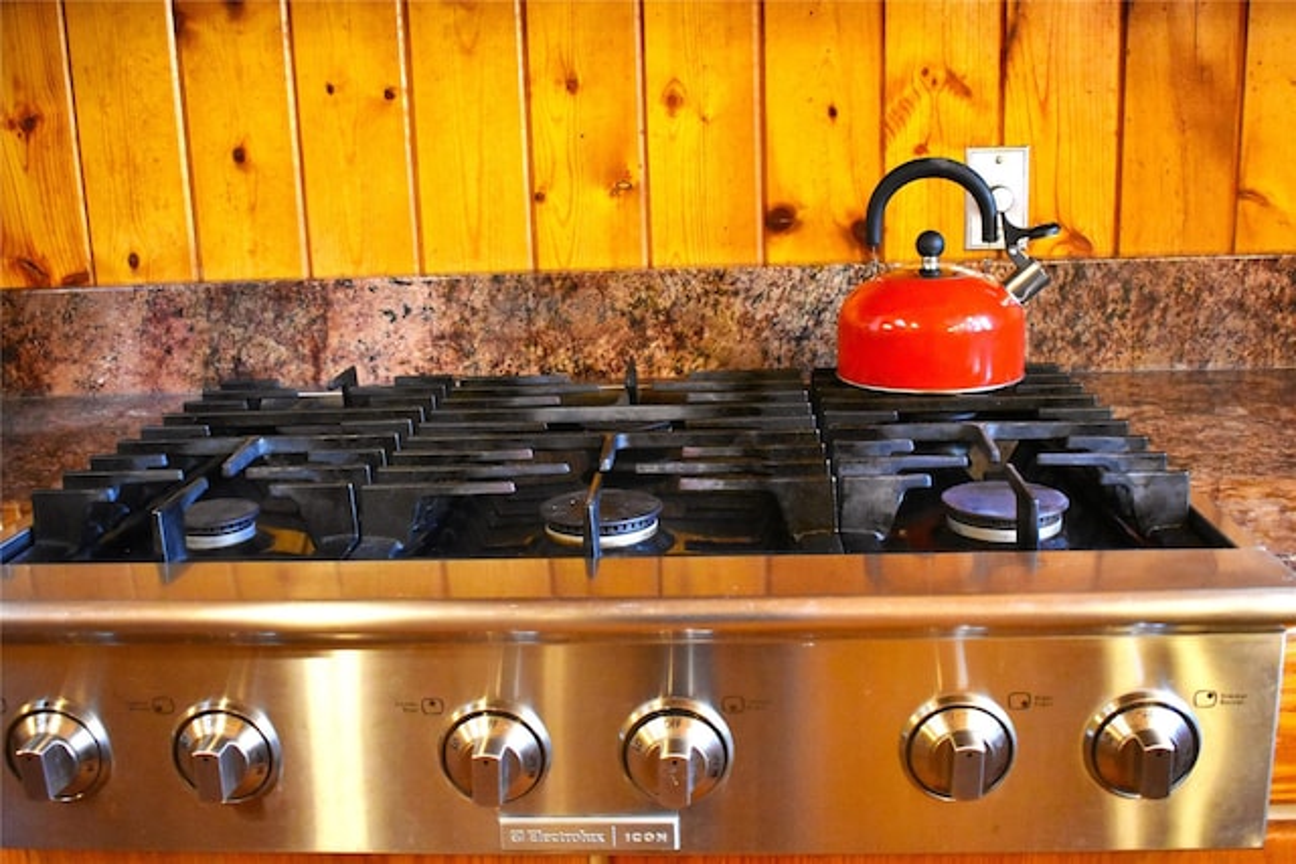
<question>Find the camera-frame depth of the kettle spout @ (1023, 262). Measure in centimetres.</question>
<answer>180.0</answer>
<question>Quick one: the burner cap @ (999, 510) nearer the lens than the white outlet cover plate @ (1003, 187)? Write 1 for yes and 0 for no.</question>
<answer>1</answer>
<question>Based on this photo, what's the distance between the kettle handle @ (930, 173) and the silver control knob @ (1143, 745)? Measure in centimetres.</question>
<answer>64.5</answer>
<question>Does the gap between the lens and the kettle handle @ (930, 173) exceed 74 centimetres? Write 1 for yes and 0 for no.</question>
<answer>1</answer>
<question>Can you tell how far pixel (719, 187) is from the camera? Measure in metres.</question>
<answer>1.923</answer>
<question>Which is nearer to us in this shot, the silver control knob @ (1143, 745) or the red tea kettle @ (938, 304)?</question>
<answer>silver control knob</answer>
